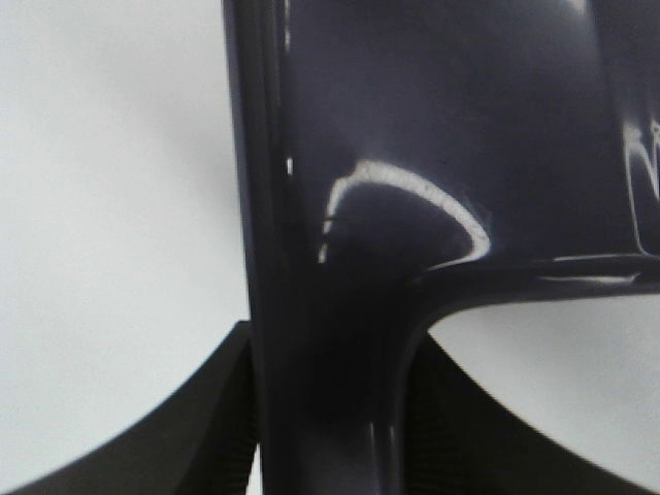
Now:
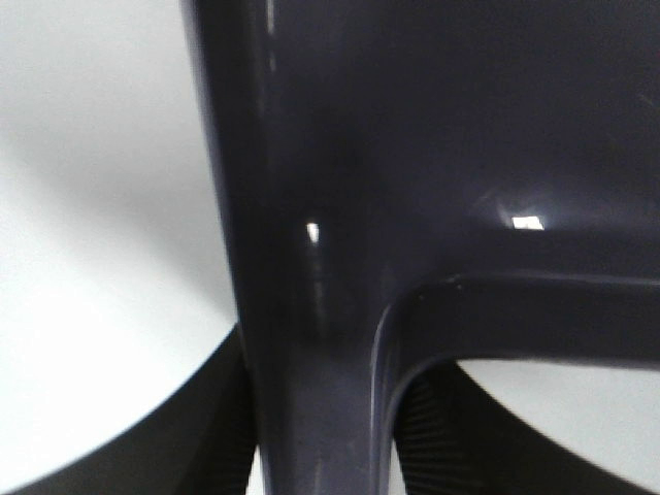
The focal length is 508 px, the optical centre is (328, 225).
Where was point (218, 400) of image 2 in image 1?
on the gripper
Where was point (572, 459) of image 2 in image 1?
on the gripper
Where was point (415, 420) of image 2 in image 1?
on the gripper
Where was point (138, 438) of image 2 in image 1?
on the gripper
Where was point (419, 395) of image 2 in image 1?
on the gripper
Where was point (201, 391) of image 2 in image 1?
on the gripper
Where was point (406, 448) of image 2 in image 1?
on the gripper
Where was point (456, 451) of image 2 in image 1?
on the gripper
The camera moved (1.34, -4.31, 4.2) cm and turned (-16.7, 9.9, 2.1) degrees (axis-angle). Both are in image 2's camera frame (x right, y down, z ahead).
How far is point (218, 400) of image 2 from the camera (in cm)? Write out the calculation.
Match in image 1: it moves with the camera, so can't triangulate
Depth by eye ≈ 8.2 cm
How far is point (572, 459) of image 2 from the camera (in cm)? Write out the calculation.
Match in image 1: it moves with the camera, so can't triangulate
Depth by eye ≈ 6.9 cm
